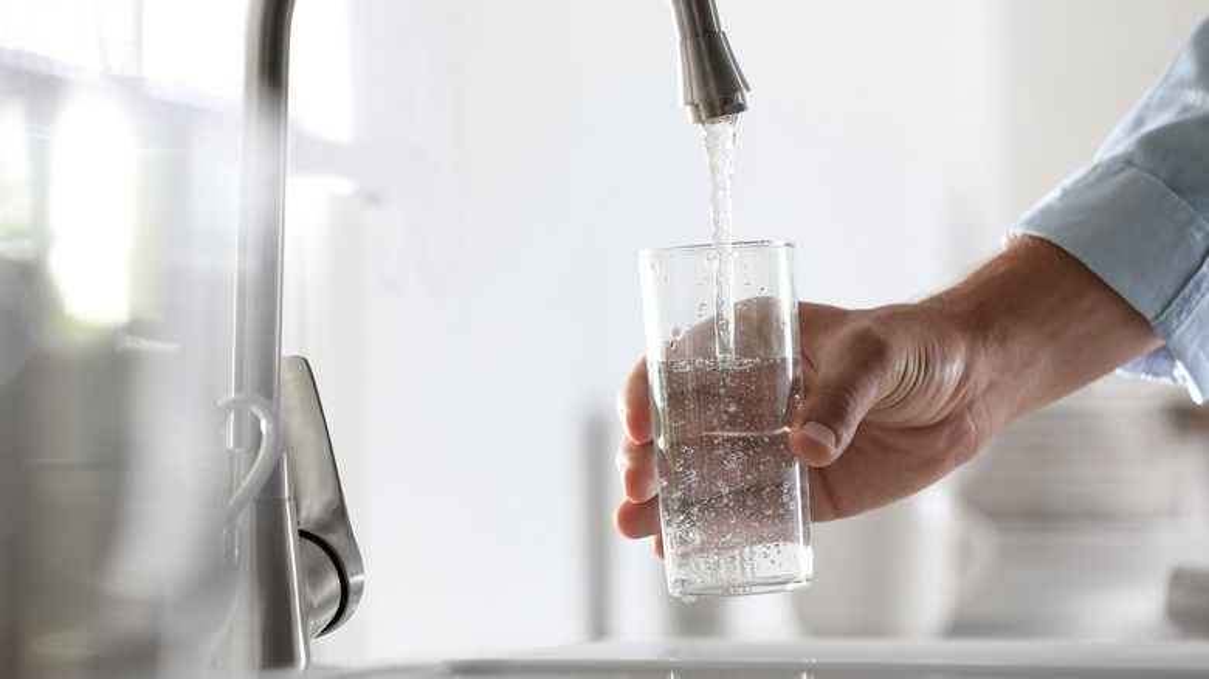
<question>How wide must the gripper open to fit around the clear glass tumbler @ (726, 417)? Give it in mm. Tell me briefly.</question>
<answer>To fit around the clear glass tumbler @ (726, 417), the fingers should spread 60 mm.</answer>
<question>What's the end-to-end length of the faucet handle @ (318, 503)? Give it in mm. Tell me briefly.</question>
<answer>The longest measurement of the faucet handle @ (318, 503) is around 108 mm.</answer>
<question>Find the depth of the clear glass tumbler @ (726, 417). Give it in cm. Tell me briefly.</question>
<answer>The depth of the clear glass tumbler @ (726, 417) is 79.8 cm.</answer>
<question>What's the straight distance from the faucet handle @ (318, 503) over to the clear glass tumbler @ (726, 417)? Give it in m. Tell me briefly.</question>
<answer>Going straight from the faucet handle @ (318, 503) to the clear glass tumbler @ (726, 417) covers 0.171 m.</answer>
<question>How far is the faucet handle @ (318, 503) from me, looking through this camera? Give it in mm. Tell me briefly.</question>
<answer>The estimated depth of the faucet handle @ (318, 503) from the camera is 763 mm.</answer>
